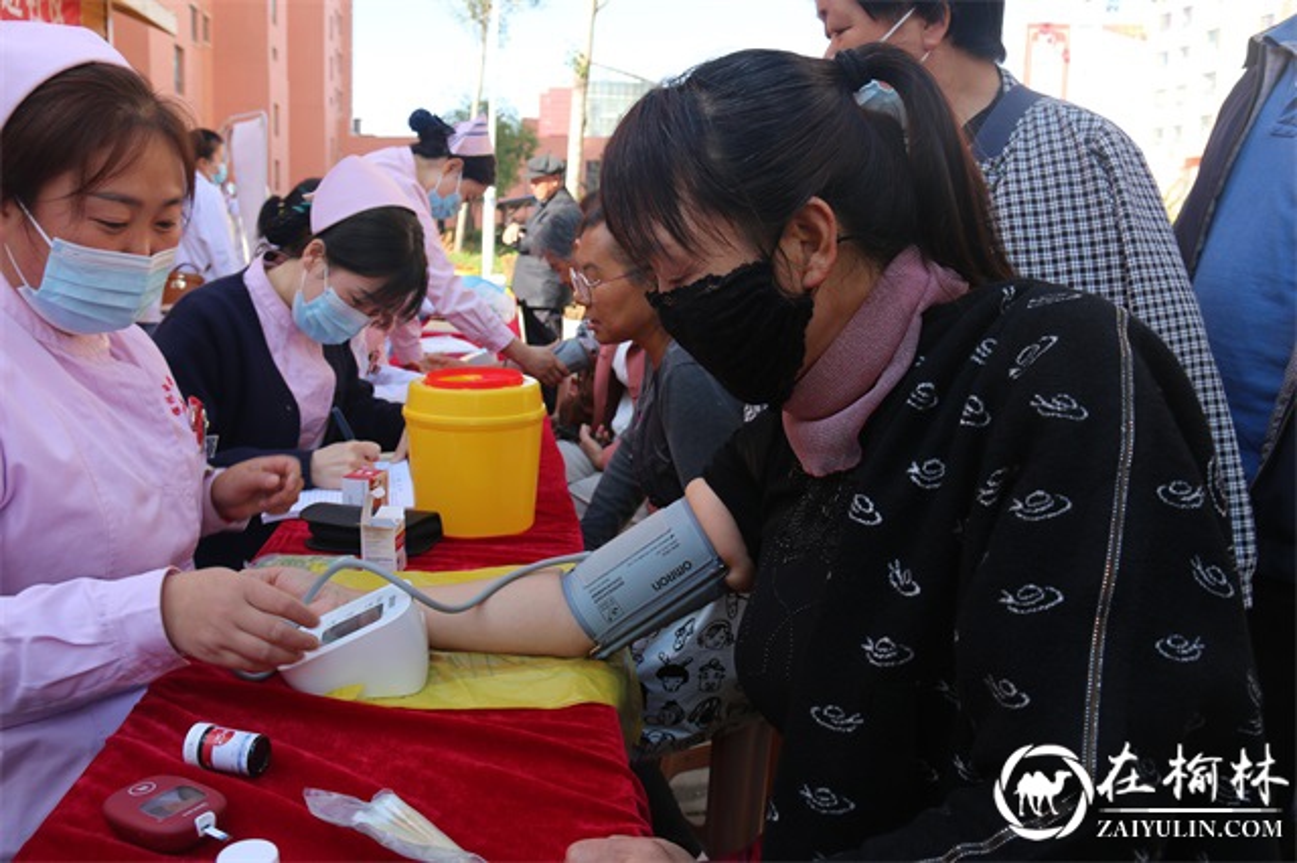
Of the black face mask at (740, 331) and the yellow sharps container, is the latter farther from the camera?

Yes.

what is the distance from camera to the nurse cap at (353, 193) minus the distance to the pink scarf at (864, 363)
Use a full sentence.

The nurse cap at (353, 193) is more remote from the camera than the pink scarf at (864, 363) by 113.7 cm.

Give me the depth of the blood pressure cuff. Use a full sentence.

From where the picture was taken, the blood pressure cuff is about 138.6 cm away.

